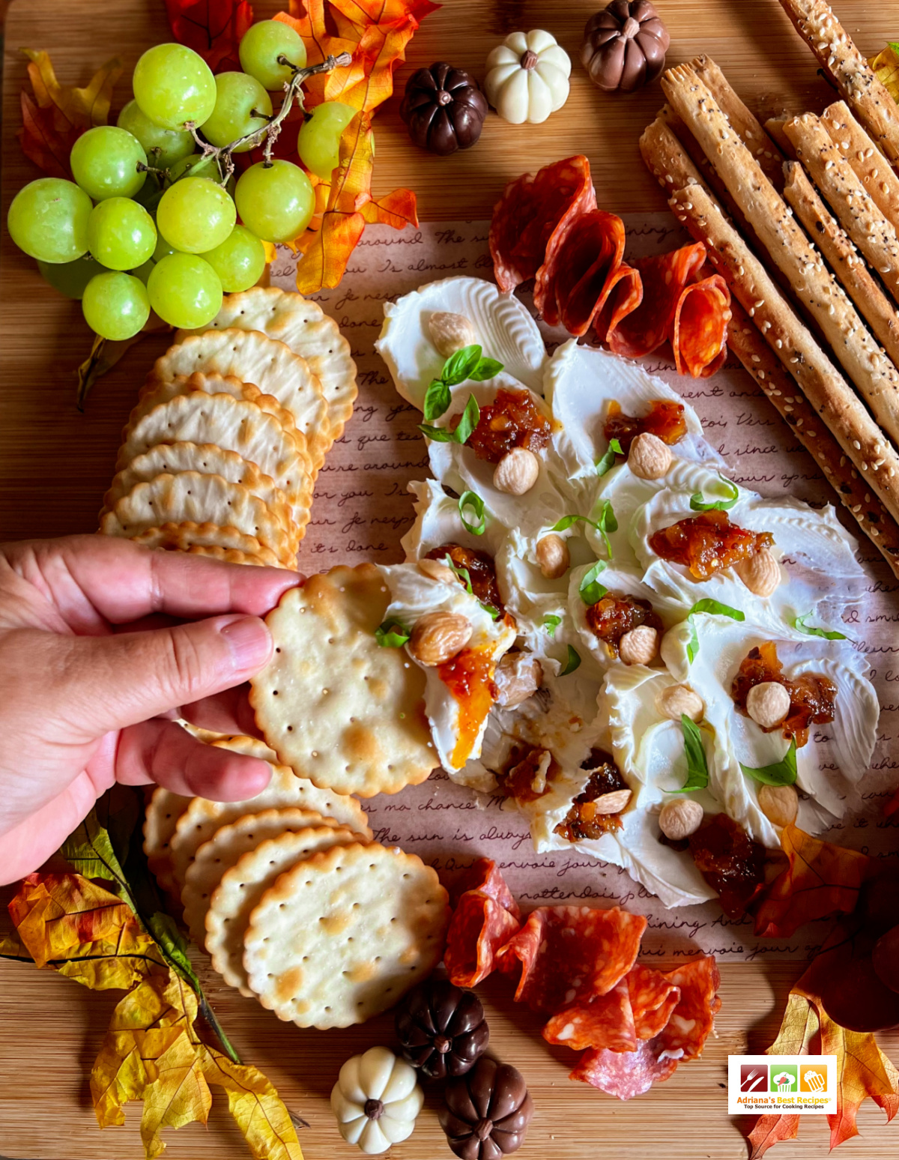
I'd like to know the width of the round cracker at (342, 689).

59 millimetres

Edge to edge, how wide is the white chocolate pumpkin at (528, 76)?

It's about 24 millimetres across.

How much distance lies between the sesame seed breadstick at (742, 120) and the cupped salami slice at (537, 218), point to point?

It's about 69 millimetres.

